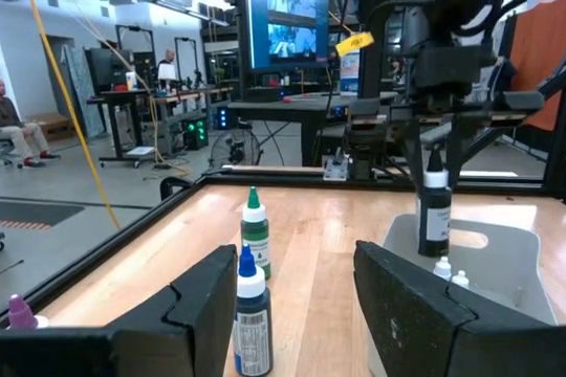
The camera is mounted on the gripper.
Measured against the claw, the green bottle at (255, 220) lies left.
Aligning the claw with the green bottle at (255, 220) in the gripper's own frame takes 2 cm left and 12 cm down.
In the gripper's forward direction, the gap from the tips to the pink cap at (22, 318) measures 9 cm.
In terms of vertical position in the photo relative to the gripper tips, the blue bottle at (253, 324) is further down.
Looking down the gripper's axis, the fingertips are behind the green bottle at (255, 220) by 27 cm.
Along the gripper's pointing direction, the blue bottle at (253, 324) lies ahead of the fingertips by 13 cm.
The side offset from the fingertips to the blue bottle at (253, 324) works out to 2 cm left.
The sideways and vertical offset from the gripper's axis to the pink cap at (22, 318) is 17 cm left and 10 cm down.
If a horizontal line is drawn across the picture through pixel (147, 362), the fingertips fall above it.
